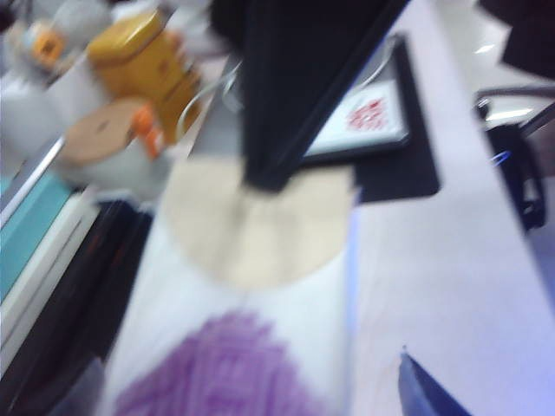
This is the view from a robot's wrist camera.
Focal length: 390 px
In this image, the depth of the surface at [133, 22] is roughly 449mm.
In this image, the depth of the beige tissue near [261, 230] is roughly 91mm.
In this image, the depth of the surface at [314, 343] is roughly 81mm.
In this image, the depth of the surface at [229, 157] is roughly 411mm.
In this image, the depth of the surface at [438, 401] is roughly 80mm.
In this image, the depth of the surface at [290, 47] is roughly 107mm.
